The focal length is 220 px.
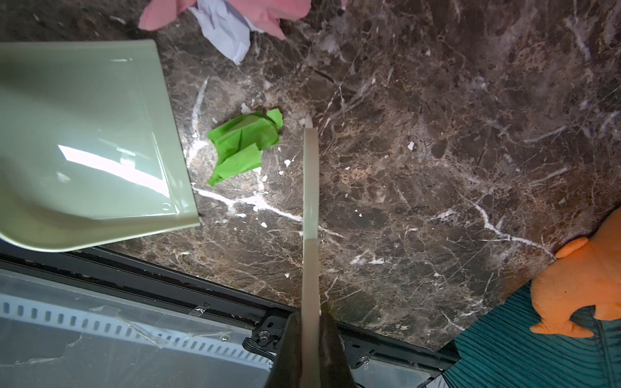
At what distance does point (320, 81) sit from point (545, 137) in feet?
0.761

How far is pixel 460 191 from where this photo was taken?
23.4 centimetres

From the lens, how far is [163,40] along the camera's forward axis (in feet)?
0.469

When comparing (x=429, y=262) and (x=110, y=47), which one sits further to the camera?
(x=429, y=262)

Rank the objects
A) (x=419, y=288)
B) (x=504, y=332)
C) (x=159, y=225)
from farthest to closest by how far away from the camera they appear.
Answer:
1. (x=504, y=332)
2. (x=419, y=288)
3. (x=159, y=225)

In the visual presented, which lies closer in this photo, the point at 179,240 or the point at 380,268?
the point at 179,240

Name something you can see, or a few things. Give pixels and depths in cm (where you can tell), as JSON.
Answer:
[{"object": "thin pale sweeping blade", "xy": [309, 185]}, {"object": "green scrap", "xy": [243, 144], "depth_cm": 17.2}, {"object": "white scrap", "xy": [225, 33], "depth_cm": 13.9}, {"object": "pink scrap", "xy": [278, 10]}, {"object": "tabletop", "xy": [437, 134], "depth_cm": 20.0}, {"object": "dustpan", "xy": [84, 141], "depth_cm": 16.4}]

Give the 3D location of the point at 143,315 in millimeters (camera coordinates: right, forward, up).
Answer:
(-191, 252, -123)

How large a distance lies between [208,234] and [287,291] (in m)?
0.117

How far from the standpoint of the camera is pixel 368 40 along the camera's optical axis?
0.158m

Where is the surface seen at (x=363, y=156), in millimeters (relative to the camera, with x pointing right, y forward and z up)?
(51, 200, 39)

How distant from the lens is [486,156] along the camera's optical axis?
217mm

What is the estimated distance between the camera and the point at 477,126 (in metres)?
0.201

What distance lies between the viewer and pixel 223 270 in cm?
24.1

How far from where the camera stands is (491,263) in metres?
0.298

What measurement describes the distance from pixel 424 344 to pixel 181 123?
0.468 metres

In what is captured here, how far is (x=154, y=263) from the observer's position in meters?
0.225
